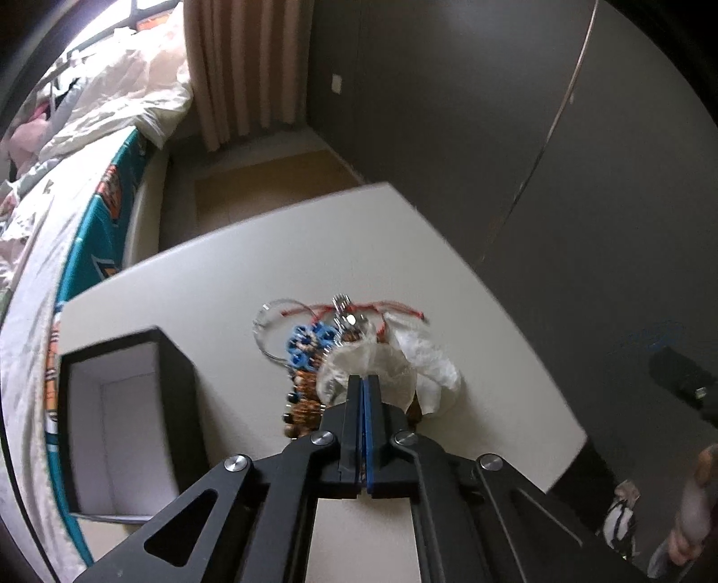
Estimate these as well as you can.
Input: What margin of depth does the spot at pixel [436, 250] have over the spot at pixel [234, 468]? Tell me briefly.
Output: Something like 20.4 centimeters.
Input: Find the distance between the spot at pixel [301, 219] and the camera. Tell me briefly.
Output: 27.3 centimeters from the camera.
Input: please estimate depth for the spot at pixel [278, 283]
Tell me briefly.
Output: About 22.9 centimeters.
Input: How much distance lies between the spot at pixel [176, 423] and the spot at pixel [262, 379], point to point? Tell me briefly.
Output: Looks like 7.4 centimeters.
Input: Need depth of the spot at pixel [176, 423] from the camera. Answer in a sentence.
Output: The camera is 12.2 centimeters from the spot at pixel [176, 423].
